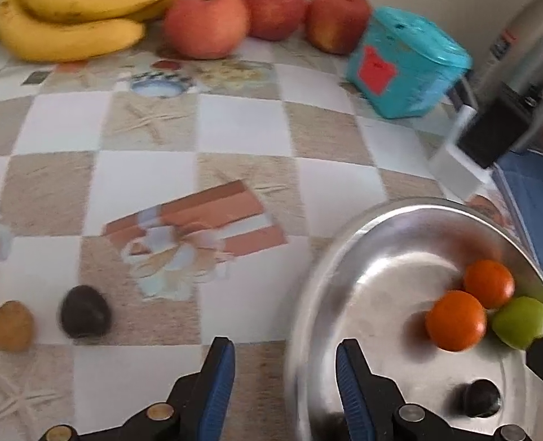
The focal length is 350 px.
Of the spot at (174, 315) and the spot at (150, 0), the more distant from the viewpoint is the spot at (150, 0).
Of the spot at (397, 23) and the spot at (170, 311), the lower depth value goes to the spot at (170, 311).
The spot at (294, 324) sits 14.5 cm from the camera.
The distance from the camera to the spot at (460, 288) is 21.6 cm.
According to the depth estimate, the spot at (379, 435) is 6.6 cm from the camera.
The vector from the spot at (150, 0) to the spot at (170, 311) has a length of 25.3 cm.
